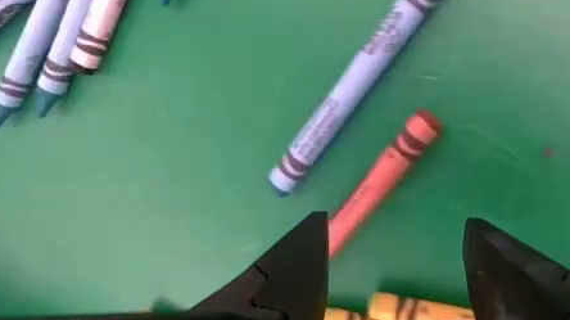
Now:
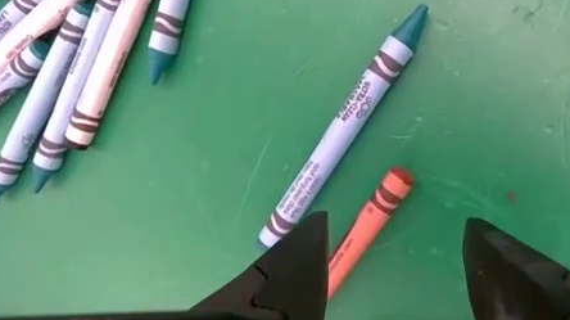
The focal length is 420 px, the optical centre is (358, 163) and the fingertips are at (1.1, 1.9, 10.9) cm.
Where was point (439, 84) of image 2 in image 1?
[477, 20]
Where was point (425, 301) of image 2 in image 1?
[441, 257]
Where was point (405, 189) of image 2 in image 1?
[430, 134]
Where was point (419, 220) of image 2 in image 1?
[443, 171]
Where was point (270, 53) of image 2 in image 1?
out of view
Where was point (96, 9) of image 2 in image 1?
out of view
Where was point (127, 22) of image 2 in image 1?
out of view
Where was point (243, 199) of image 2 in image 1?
[255, 134]
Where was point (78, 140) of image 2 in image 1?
[85, 64]
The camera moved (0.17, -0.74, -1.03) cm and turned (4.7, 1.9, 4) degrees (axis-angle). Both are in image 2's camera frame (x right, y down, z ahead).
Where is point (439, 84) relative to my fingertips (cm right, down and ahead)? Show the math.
Same point in image 1: (477, 20)
Lens distortion: small
Corrected for the turn = (477, 20) rotated by (-4.7, -1.9, -4) degrees = (451, 51)
Parallax in y = 51 - 84 = -33 px
Pixels from centre = 51 - 163 = -112 px
Depth = (focal length * move down - pixels from centre * move ahead) / parallax = (420 * (-0.74) - (-112) * (-1.03)) / (-33) = (-310.8 - 115.36) / (-33) = -426.16 / (-33) = 12.9 cm
Right of the camera = (x - centre x) * depth / focal length = (439 - 358) * 12.9 / 420 = 2.5 cm
Down from the camera = (y - centre y) * depth / focal length = (84 - 163) * 12.9 / 420 = -2.4 cm
Offset = (right, down, depth) - fingertips = (2.5, -2.4, 12.9) - (1.1, 1.9, 10.9) = (1.4, -4.3, 2.0) cm
Would closing now pinch that exact spot? no
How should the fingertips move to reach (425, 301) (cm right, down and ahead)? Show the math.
Same point in image 1: (441, 257)
Lens distortion: small
Corrected for the turn = (441, 257) rotated by (-4.7, -1.9, -4) degrees = (436, 288)
Parallax in y = 288 - 301 = -13 px
Pixels from centre = 288 - 163 = 125 px
Depth = (focal length * move down - pixels from centre * move ahead) / parallax = (420 * (-0.74) - 125 * (-1.03)) / (-13) = (-310.8 - (-128.75)) / (-13) = -182.05 / (-13) = 14.0 cm
Right of the camera = (x - centre x) * depth / focal length = (425 - 358) * 14.0 / 420 = 2.2 cm
Down from the camera = (y - centre y) * depth / focal length = (301 - 163) * 14.0 / 420 = 4.6 cm
Offset = (right, down, depth) - fingertips = (2.2, 4.6, 14.0) - (1.1, 1.9, 10.9) = (1.1, 2.7, 3.1) cm
Would closing now pinch that exact spot? no
